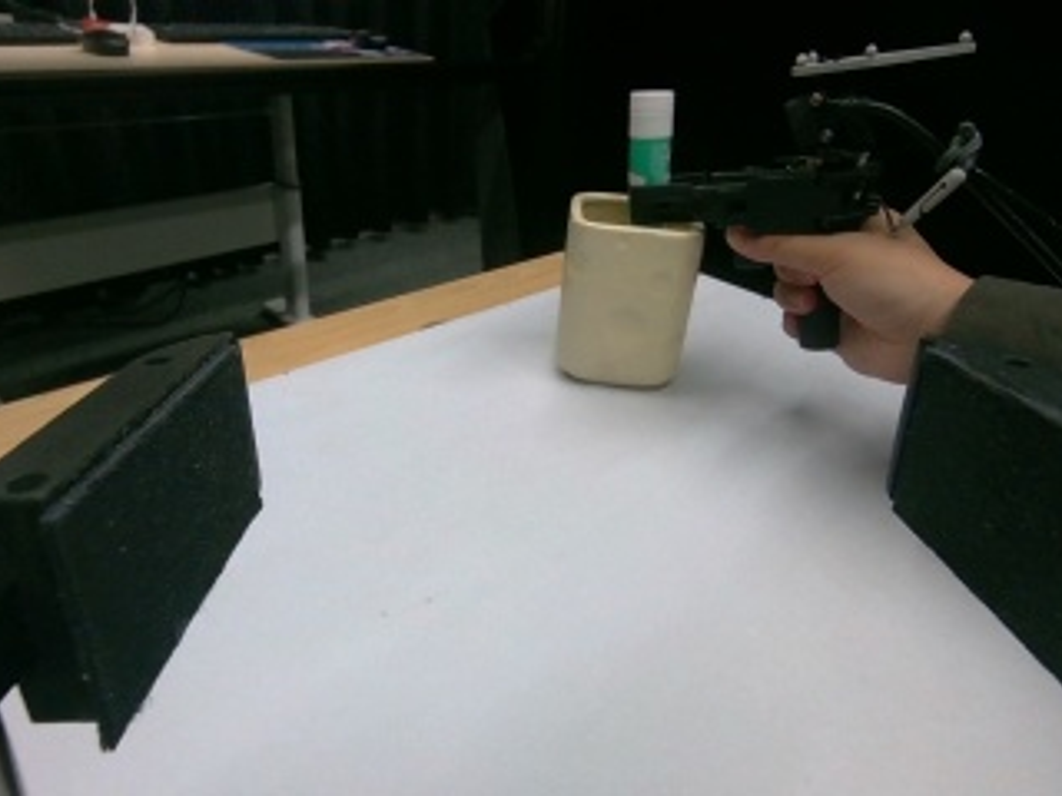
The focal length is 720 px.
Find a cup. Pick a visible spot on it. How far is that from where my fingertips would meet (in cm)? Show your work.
Where the fingertips would meet: pixel (585, 411), depth ≈ 11.2 cm
Cup: pixel (632, 263), depth ≈ 42.9 cm
Ahead = object depth − fingertip depth = 42.9 − 11.2 = 31.7 cm
Right of the fingertips ≈ 5.6 cm
Down from the fingertips ≈ -8.2 cm
Straight-line distance = √(ahead² + right² + down²) = √(31.7² + 5.6² + (-8.2)²) = 33.2 cm
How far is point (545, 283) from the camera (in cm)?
67.3
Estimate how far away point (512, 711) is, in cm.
26.3
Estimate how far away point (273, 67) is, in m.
1.149
